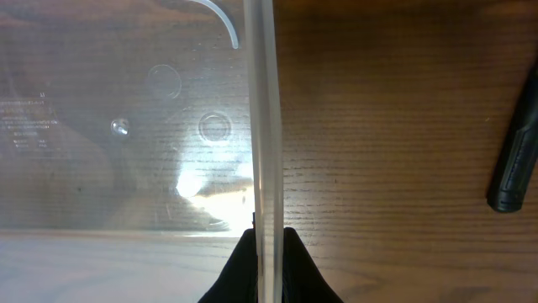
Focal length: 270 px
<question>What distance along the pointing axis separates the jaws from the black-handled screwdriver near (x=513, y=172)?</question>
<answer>That'd be 6.8 cm.</answer>
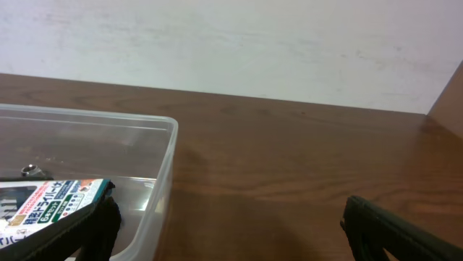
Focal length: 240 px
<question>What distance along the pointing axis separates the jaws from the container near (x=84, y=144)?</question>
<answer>That'd be 19.7 cm.</answer>
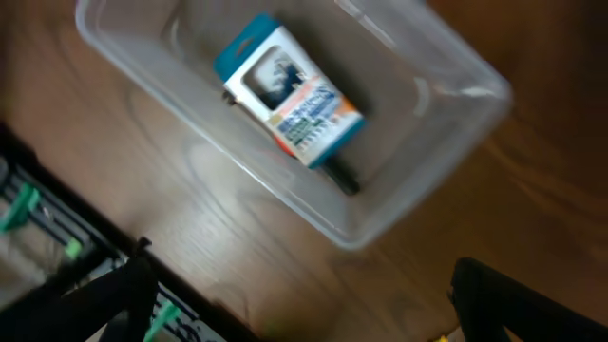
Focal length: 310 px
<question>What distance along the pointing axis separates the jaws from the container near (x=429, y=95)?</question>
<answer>That'd be 26.1 cm.</answer>
